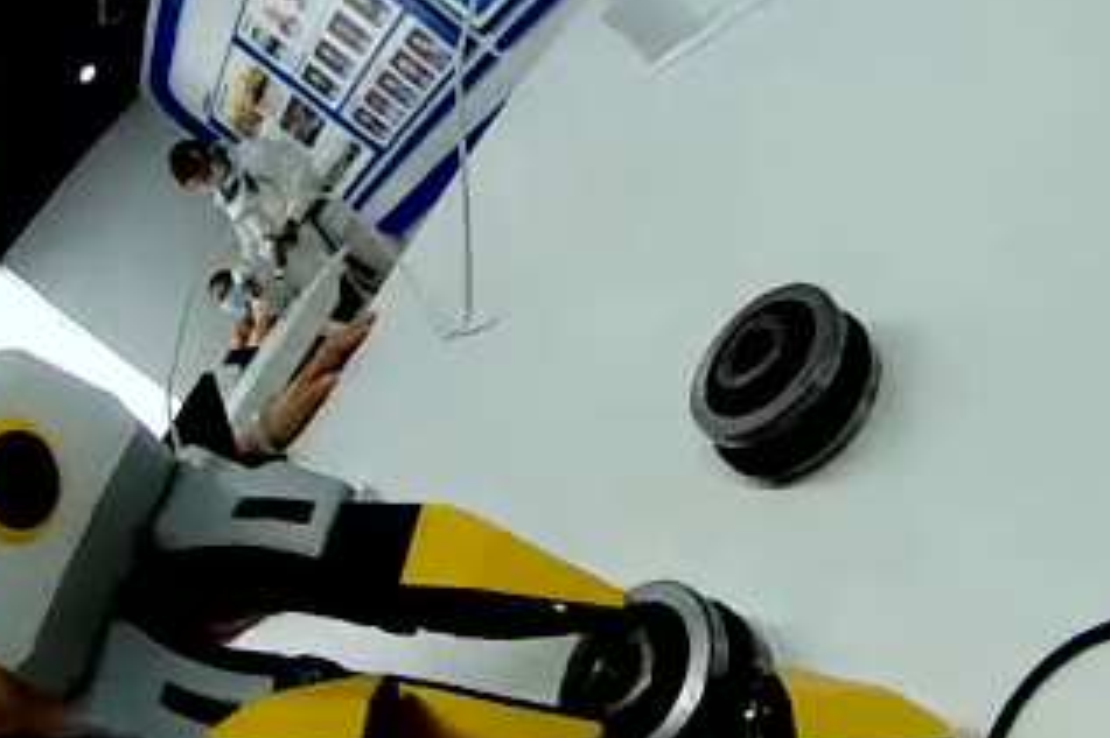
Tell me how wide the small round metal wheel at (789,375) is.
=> Looks like 4.0 centimetres.
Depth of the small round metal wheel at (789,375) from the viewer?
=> About 14.8 centimetres from the camera.
